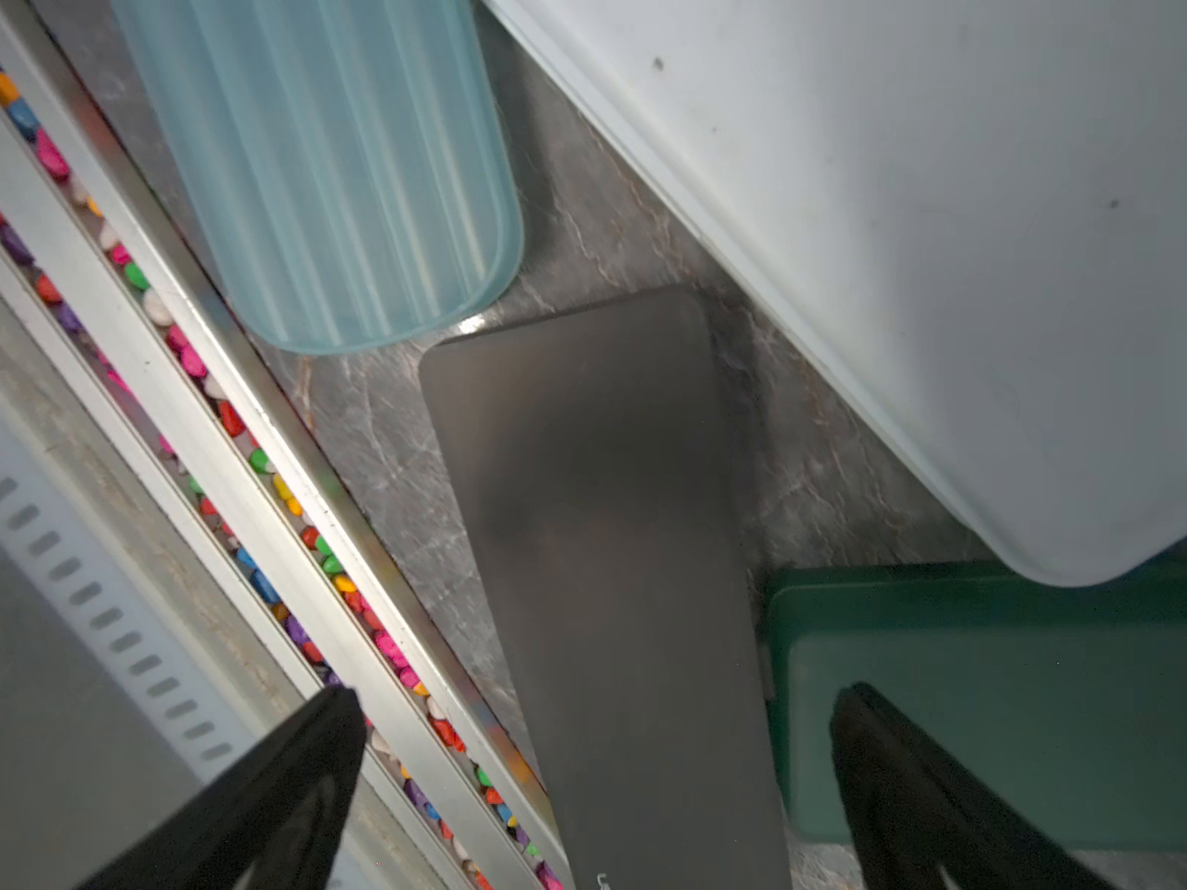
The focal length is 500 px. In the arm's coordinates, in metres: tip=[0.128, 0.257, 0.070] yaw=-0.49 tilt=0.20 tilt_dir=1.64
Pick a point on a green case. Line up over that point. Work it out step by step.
Green case: at (1114, 699)
Where the gripper would land: (608, 597)
Offset right in the picture: about 0.119 m
Offset up in the picture: about -0.013 m
Picture right, in the arm's axes = (cos(yaw), sin(yaw)) = (cos(-0.49), sin(-0.49)) = (0.882, -0.471)
Picture up, in the arm's axes = (-sin(yaw), cos(yaw)) = (0.471, 0.882)
Move = offset right * picture right + offset up * picture up = 0.119 * (0.882, -0.471) + (-0.013) * (0.471, 0.882) = (0.099, -0.068) m
New position = tip + move = (0.128, 0.257) + (0.099, -0.068) = (0.227, 0.189) m
Length of the move = sqrt(0.099^2 + (-0.068)^2) = 0.120 m
Lined up before the move (within 0.02 m)? 0.120 >= 0.02, so no
